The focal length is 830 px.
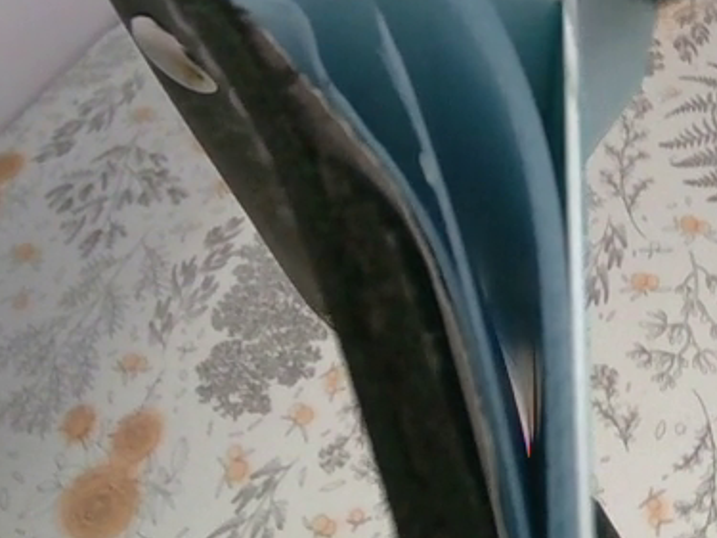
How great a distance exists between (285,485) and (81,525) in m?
0.12

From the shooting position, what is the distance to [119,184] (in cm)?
64.1

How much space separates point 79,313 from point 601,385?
1.119 ft

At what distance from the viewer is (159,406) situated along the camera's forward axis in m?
0.53

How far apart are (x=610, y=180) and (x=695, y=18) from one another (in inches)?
7.38

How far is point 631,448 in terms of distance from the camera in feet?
1.49

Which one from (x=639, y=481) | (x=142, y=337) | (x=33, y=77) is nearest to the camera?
(x=639, y=481)

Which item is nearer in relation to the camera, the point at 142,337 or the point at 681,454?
the point at 681,454

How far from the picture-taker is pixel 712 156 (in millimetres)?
555

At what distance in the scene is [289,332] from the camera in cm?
54.2

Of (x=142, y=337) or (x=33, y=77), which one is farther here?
(x=33, y=77)

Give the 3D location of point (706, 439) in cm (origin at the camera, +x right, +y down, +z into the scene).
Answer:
(19.8, 9.8, 44.9)

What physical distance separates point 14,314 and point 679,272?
1.432ft

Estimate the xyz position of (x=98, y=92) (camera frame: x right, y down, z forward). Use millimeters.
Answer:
(-202, -141, 700)

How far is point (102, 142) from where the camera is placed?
26.28 inches

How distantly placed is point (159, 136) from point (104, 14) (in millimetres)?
156

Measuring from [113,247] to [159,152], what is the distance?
8.8 cm

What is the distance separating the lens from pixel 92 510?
0.50 meters

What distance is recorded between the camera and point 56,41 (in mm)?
709

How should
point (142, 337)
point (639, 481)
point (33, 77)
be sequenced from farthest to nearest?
1. point (33, 77)
2. point (142, 337)
3. point (639, 481)

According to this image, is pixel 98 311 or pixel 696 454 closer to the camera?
pixel 696 454

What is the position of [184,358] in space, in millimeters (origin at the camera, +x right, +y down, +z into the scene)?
(-105, 56, 546)

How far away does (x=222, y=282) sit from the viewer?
1.880 feet
